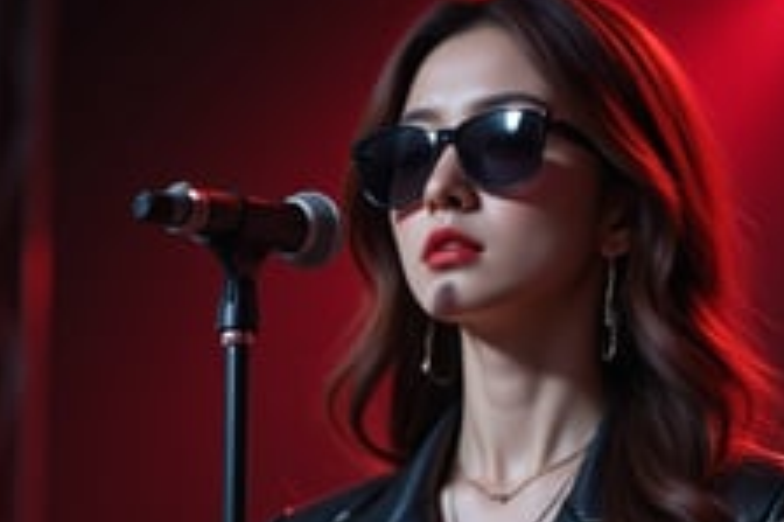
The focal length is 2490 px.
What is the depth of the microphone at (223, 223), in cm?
244.7
